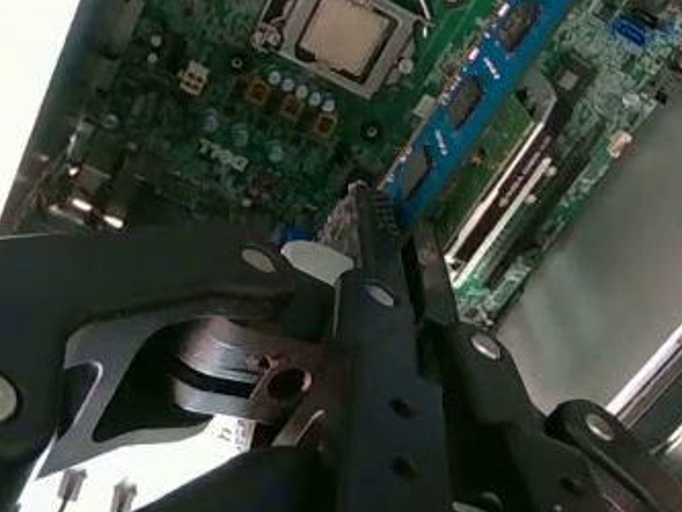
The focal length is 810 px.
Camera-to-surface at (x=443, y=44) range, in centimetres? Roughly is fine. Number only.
39
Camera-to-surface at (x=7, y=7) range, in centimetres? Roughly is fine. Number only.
24
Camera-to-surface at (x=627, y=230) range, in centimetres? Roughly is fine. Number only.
39
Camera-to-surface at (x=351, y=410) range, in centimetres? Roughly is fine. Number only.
9
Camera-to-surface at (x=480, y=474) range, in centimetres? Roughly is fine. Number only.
10
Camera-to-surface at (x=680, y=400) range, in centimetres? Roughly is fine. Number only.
30
